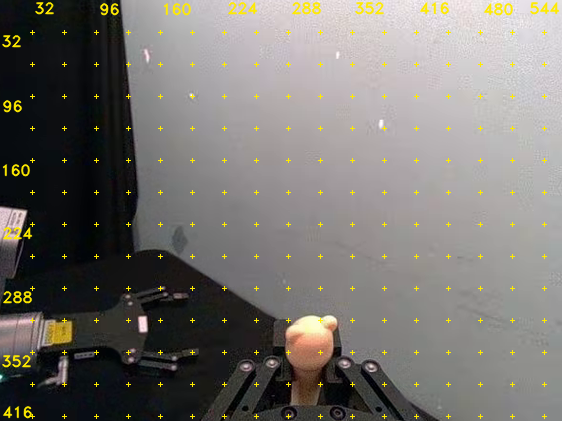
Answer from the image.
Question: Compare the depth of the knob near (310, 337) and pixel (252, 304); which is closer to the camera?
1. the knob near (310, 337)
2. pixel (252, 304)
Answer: 1.

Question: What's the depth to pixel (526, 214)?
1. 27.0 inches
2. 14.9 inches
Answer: 2.

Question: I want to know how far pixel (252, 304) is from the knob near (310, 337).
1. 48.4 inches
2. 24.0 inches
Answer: 2.

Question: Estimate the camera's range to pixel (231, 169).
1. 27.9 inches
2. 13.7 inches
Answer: 1.

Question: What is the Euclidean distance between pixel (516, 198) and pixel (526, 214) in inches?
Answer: 0.8 inches

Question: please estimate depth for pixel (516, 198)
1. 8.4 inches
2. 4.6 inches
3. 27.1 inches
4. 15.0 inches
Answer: 4.

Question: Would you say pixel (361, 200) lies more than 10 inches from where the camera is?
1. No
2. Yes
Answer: 2.

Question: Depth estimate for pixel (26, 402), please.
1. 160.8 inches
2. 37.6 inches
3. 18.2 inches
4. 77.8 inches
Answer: 3.

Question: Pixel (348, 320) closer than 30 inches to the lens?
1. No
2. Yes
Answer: 2.

